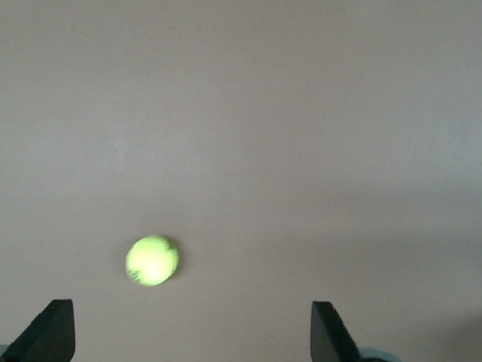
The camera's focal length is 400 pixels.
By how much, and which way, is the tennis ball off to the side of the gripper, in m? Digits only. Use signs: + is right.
-0.079
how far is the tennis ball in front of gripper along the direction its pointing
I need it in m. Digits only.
0.385
